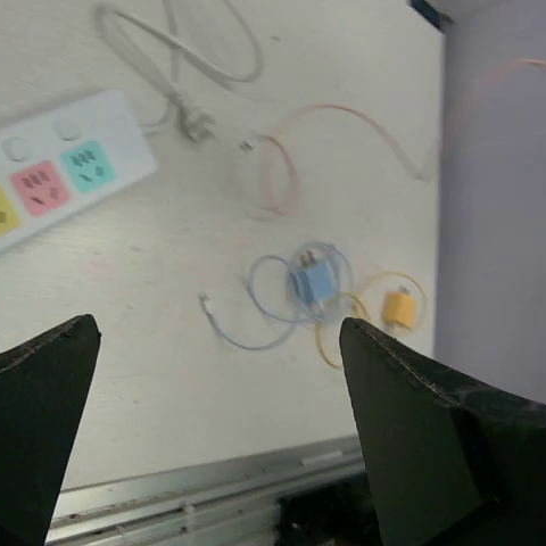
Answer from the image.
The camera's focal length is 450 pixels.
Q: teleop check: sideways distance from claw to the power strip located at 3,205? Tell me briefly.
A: It's 6.3 inches to the left.
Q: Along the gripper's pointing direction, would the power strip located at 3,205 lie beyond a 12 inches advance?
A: No
